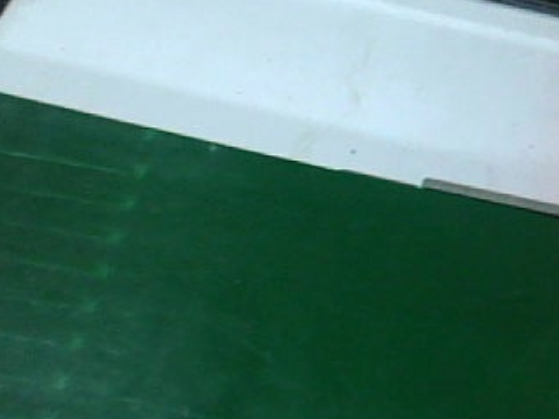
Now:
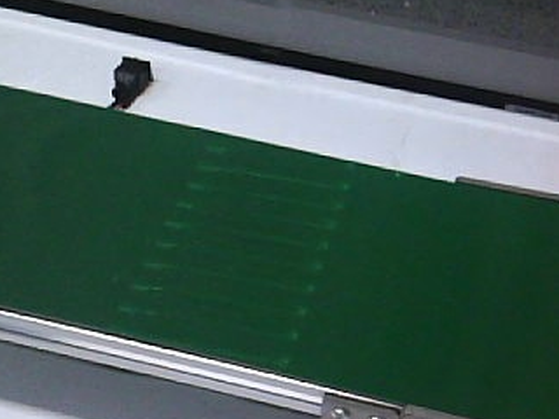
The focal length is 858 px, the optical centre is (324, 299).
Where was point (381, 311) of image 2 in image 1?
[318, 412]
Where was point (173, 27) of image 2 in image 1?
out of view
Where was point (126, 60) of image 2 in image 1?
out of view
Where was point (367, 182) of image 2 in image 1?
[305, 192]
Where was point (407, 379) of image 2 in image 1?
out of view
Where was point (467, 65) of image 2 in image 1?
out of view
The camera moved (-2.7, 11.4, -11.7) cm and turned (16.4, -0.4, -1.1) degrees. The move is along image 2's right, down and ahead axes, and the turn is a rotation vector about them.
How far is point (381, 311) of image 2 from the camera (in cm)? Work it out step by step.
Same point in image 1: (318, 412)
Lens distortion: small
Without the rotation = (318, 412) rotated by (-16.4, 0.4, 1.1) degrees = (319, 679)
Parallax in y = 679 - 311 = 368 px
Pixels from centre = 679 - 299 = 380 px
Depth = (focal length · move down - pixels from centre · move ahead) / parallax = (858 · 11.4 - 380 · (-11.7)) / 368 = (9781.2 - (-4446)) / 368 = 14227.2 / 368 = 38.7 cm
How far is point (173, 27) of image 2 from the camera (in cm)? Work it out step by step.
Same point in image 1: out of view, so can't triangulate
Depth by eye ≈ 64.4 cm
